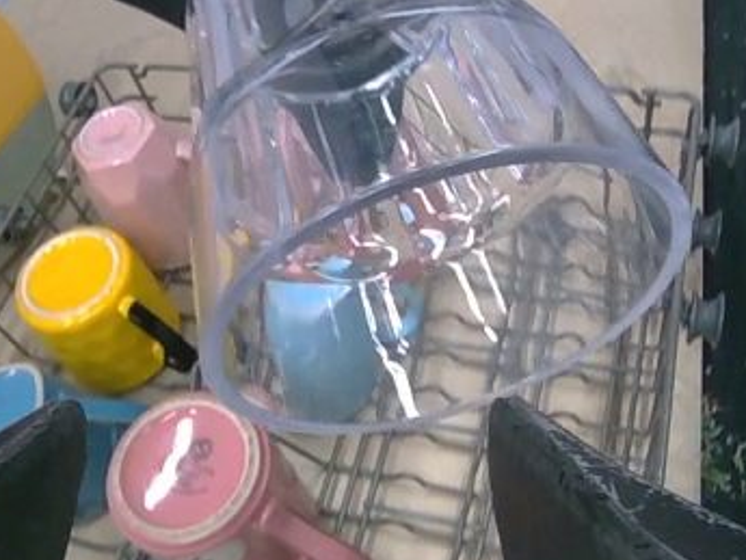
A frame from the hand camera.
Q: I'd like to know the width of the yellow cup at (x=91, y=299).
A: 0.113 meters
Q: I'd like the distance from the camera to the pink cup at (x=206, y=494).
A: 0.405 meters
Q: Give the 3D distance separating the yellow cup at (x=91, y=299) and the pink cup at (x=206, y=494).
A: 0.178 meters
